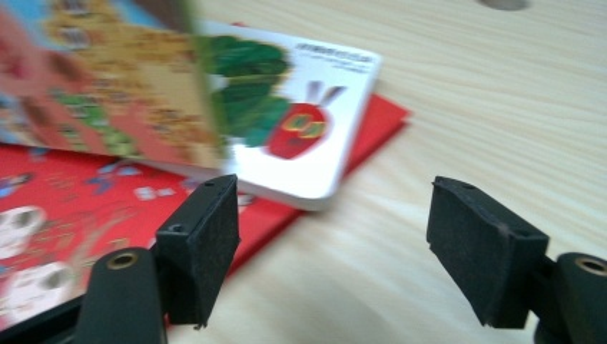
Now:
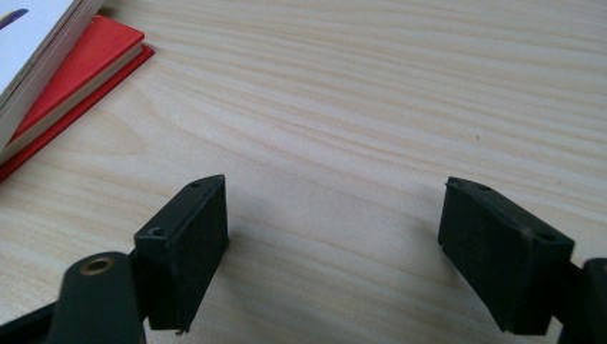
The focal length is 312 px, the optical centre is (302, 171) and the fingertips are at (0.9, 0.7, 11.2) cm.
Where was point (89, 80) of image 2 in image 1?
[375, 140]
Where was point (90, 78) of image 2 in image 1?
[376, 138]
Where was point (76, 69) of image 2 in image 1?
[368, 131]
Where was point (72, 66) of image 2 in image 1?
[366, 129]
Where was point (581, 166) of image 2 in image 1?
out of view
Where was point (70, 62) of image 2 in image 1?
[365, 126]
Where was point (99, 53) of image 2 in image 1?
[380, 122]
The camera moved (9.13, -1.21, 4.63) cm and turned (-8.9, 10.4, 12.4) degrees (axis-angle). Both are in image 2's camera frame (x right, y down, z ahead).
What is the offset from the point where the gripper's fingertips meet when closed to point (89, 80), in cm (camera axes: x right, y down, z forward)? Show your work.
Same point in image 1: (375, 140)
Lens distortion: small
Without the rotation = (375, 140) rotated by (8.9, -10.4, -12.4) degrees = (305, 82)
Shift in x = 305 - 89 = 216 px
Pixels from centre = 305 - 302 = 3 px
Depth = (focal length * move right - pixels from centre * move ahead) / shift = (312 * 9.13 - 3 * 4.63) / 216 = (2848.56 - 13.89) / 216 = 2834.67 / 216 = 13.1 cm
Right of the camera: about -9.1 cm
Down from the camera: about -3.8 cm
From the fingertips = (right, down, depth) - fingertips = (-9.1, -3.8, 13.1) - (0.9, 0.7, 11.2) = (-10.0, -4.5, 1.9) cm
Would closing now pinch that exact spot? no
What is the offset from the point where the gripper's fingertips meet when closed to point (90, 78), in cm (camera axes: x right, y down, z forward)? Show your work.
Same point in image 1: (376, 138)
Lens distortion: small
Without the rotation = (376, 138) rotated by (8.9, -10.4, -12.4) degrees = (306, 80)
Shift in x = 306 - 90 = 216 px
Pixels from centre = 306 - 302 = 4 px
Depth = (focal length * move right - pixels from centre * move ahead) / shift = (312 * 9.13 - 4 * 4.63) / 216 = (2848.56 - 18.52) / 216 = 2830.04 / 216 = 13.1 cm
Right of the camera = (x - centre x) * depth / focal length = (90 - 302) * 13.1 / 312 = -8.9 cm
Down from the camera = (y - centre y) * depth / focal length = (78 - 171) * 13.1 / 312 = -3.9 cm
From the fingertips = (right, down, depth) - fingertips = (-8.9, -3.9, 13.1) - (0.9, 0.7, 11.2) = (-9.8, -4.6, 1.9) cm
Would closing now pinch that exact spot? no
